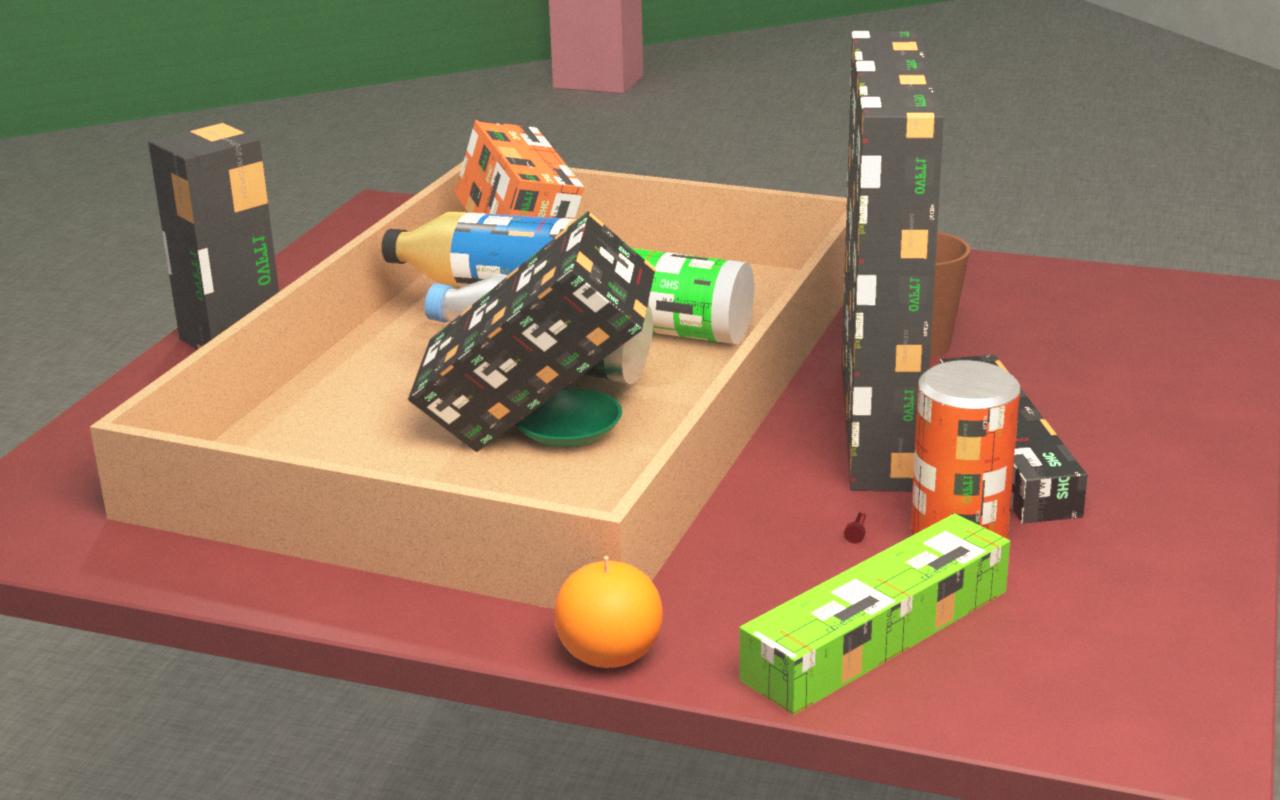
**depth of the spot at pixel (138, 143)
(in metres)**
I'd estimate 4.22 metres.

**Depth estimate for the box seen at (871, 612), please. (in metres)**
Roughly 1.06 metres.

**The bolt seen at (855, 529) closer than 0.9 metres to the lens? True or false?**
False

